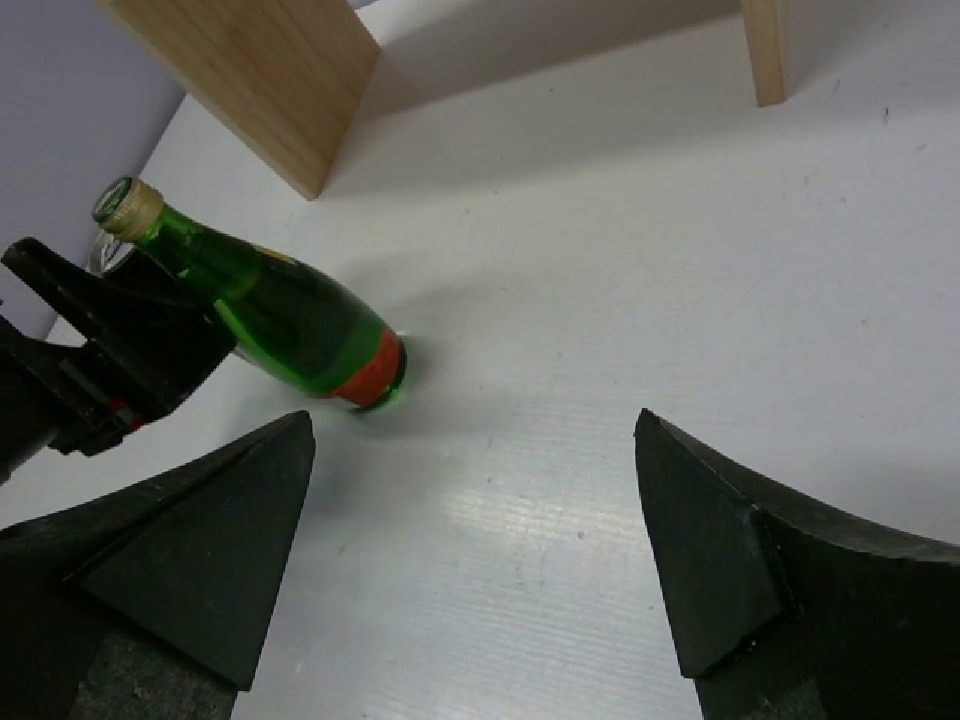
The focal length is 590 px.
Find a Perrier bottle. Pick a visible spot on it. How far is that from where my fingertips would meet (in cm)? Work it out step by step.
Where the fingertips would meet: pixel (471, 430), depth ~ 14.9 cm
Perrier bottle: pixel (297, 323), depth ~ 31.7 cm
Forward = object depth - fingertip depth = 31.7 - 14.9 = 16.8 cm
Right of the fingertips ~ -9.9 cm
Down from the fingertips ~ -3.7 cm
Distance = sqrt(forward**2 + right**2 + down**2) = sqrt(16.8**2 + (-9.9)**2 + (-3.7)**2) = 19.8 cm
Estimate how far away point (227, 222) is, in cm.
60.0
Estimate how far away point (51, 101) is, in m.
0.710
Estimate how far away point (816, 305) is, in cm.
27.9
